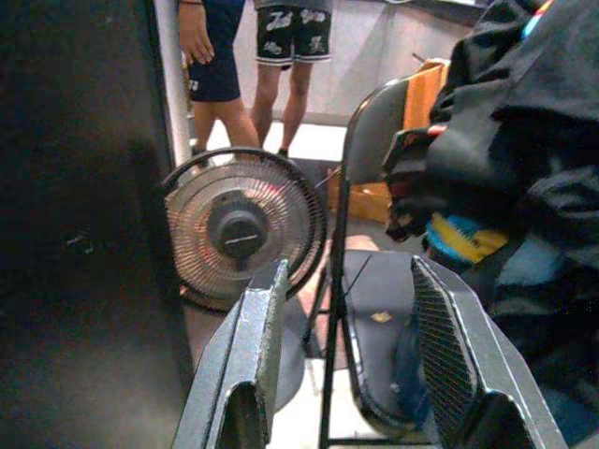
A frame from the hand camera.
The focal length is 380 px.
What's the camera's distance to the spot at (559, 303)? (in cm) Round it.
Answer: 25
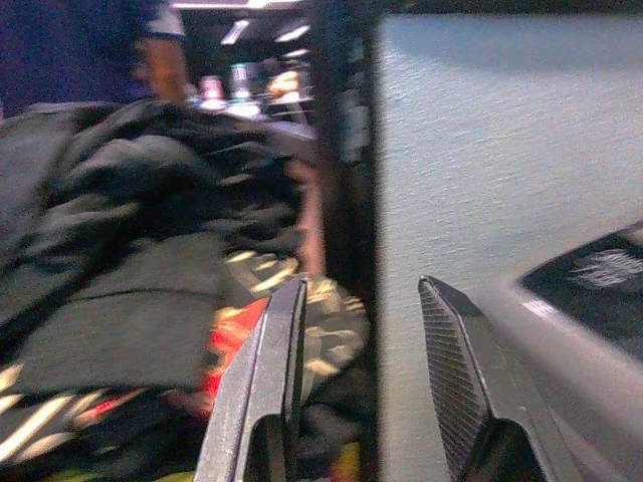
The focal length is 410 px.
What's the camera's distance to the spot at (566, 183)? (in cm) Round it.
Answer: 49
